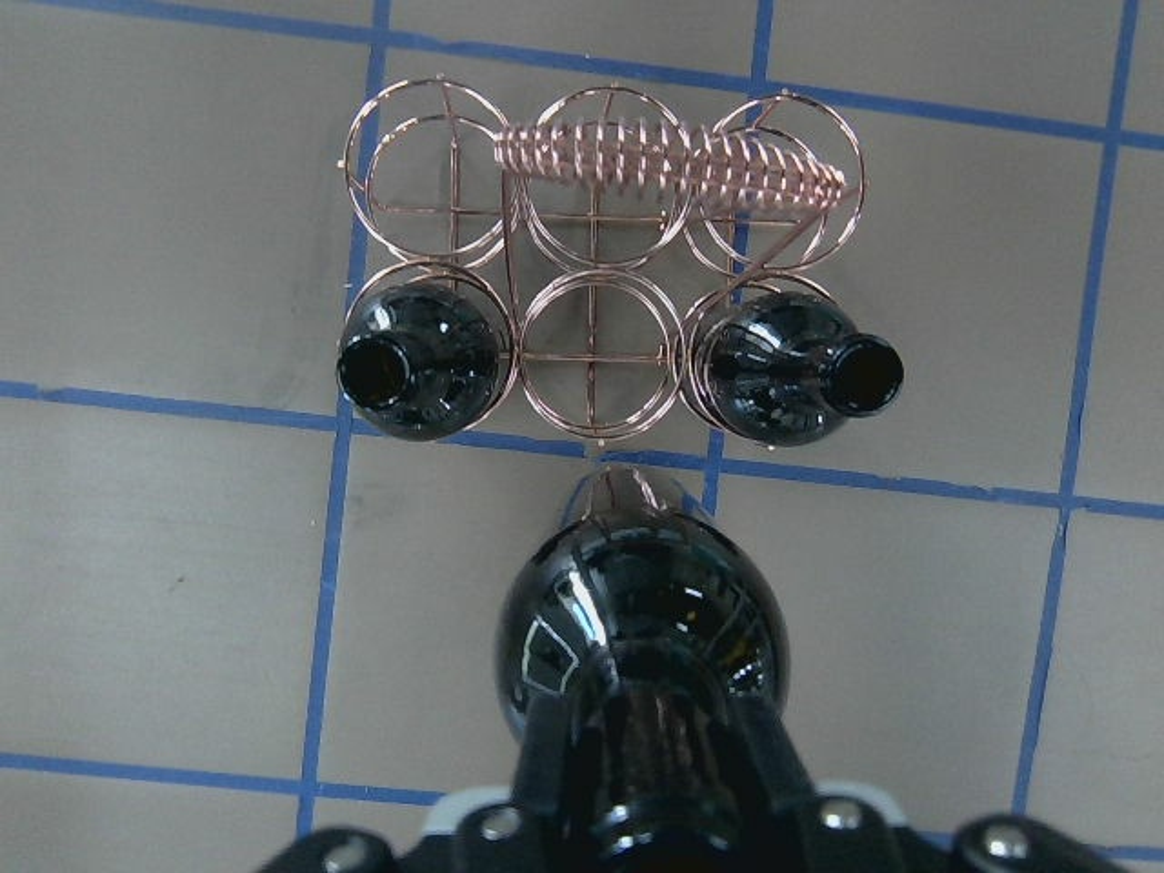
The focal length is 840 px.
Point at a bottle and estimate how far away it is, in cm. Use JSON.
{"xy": [419, 368], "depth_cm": 28.5}
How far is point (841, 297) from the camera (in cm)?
54.0
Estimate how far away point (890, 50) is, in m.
0.528
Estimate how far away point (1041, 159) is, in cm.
53.8
